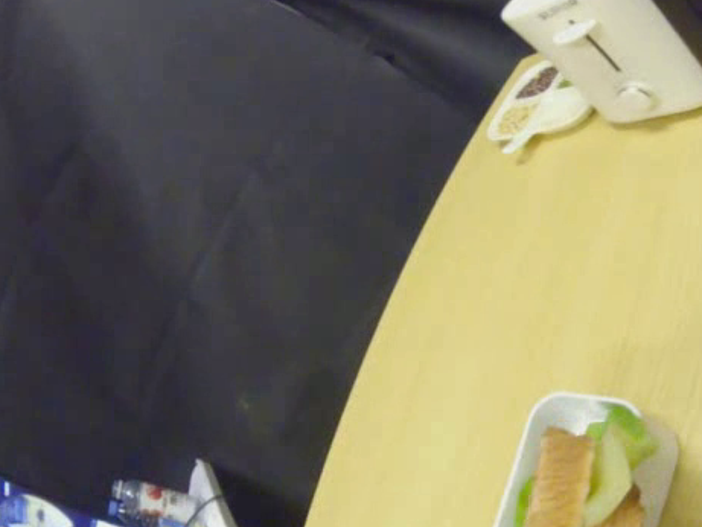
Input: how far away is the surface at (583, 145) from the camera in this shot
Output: approx. 0.423 m
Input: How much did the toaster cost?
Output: The photo can't tell that.
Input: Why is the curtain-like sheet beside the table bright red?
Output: It isn't red; the sheet beside the table is black.
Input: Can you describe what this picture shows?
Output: A light wooden table with a curved edge holds a white toaster, a small sectioned dish and a white tray of food, next to a dark sheet with a plastic bottle in the lower left corner.
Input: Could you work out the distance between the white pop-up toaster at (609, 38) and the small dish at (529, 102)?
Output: approx. 0.229 m
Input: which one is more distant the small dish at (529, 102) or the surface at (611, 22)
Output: the small dish at (529, 102)
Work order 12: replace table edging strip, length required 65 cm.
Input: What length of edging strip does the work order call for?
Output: The work order calls for 65 cm of edging strip.
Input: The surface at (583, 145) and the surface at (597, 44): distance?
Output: approx. 0.138 m
